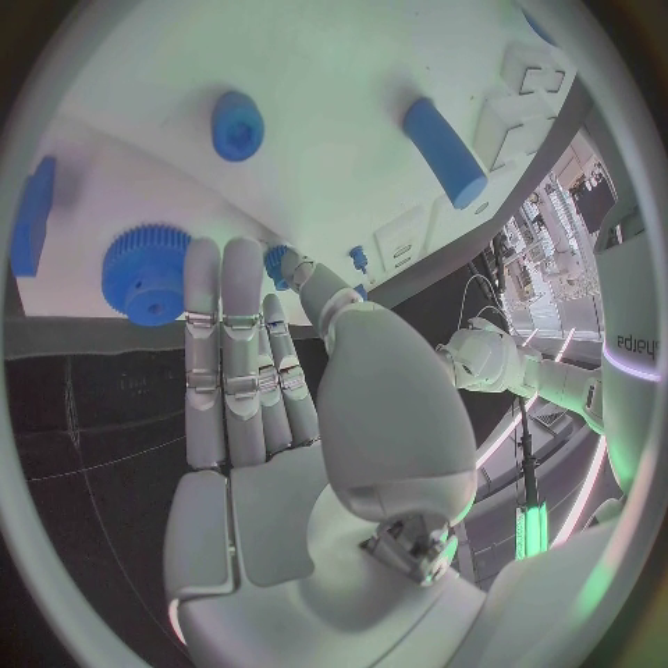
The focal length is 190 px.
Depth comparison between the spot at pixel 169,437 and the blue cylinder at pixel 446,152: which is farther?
The spot at pixel 169,437
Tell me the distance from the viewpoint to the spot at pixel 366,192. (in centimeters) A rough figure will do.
Approx. 10 cm
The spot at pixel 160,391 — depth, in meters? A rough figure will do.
Approx. 0.51 m
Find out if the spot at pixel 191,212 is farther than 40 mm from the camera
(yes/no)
Yes
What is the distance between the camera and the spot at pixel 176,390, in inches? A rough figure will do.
Approx. 22 in
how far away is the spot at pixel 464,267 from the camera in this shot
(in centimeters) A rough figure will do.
Approx. 63 cm
